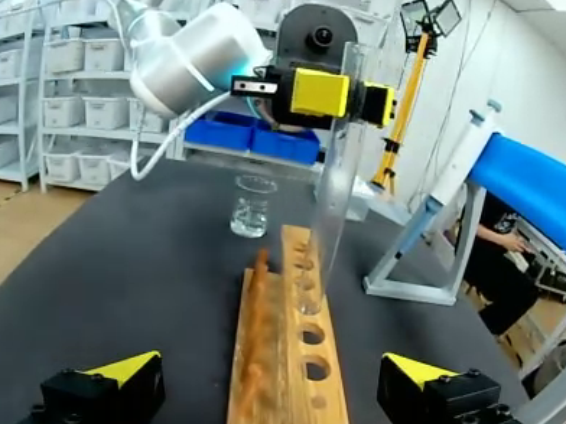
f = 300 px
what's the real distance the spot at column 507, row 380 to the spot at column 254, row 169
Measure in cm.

206.3

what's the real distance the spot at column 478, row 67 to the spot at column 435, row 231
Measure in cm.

164.6

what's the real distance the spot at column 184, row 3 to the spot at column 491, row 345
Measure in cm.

232.6

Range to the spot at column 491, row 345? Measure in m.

0.348

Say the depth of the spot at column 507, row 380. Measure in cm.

28.4

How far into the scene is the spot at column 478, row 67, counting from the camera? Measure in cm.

211.0

